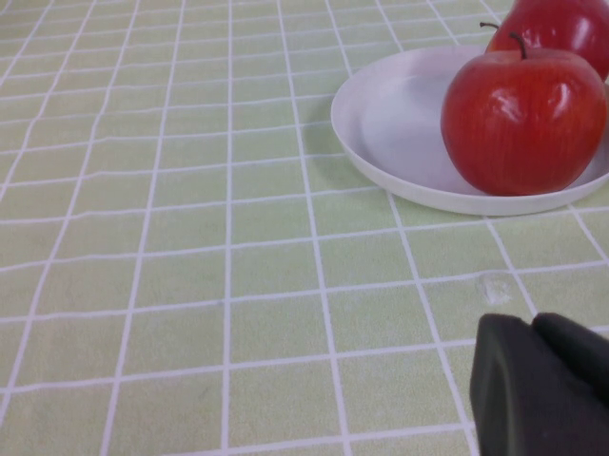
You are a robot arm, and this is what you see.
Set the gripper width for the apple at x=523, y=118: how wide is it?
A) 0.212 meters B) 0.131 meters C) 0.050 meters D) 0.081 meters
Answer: D
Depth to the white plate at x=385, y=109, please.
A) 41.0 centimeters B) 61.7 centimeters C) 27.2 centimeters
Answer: A
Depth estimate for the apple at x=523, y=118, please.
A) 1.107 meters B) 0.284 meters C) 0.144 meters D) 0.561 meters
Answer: B
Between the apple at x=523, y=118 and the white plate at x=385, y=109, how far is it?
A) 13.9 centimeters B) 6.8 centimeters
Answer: A
